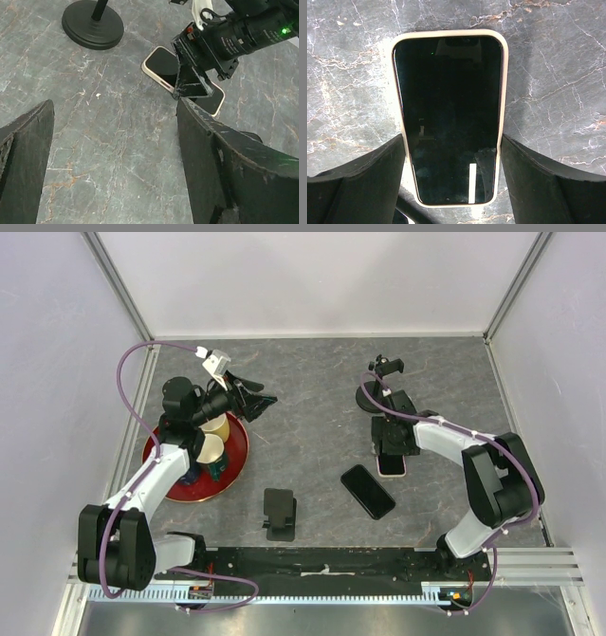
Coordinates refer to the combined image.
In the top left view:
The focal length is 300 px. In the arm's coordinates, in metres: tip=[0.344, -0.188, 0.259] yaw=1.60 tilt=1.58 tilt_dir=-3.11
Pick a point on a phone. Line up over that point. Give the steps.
Phone: at (159, 64)
Where the gripper would land: (56, 223)
Error right in the image ≈ 0.146 m
Error up in the image ≈ 0.268 m
Image right, in the arm's axes = (cos(yaw), sin(yaw)) = (cos(1.60), sin(1.60)) = (-0.029, 1.000)
Image up, in the arm's axes = (-sin(yaw), cos(yaw)) = (-1.000, -0.029)
Move = error right × image right + error up × image up = 0.146 × (-0.029, 1.000) + 0.268 × (-1.000, -0.029) = (-0.272, 0.138) m
Target = tip + move = (0.344, -0.188) + (-0.272, 0.138) = (0.072, -0.050) m
Length of the move = √((-0.272)² + 0.138²) = 0.305 m
Lined up before the move (within 0.02 m)? 0.305 ≥ 0.02, so no
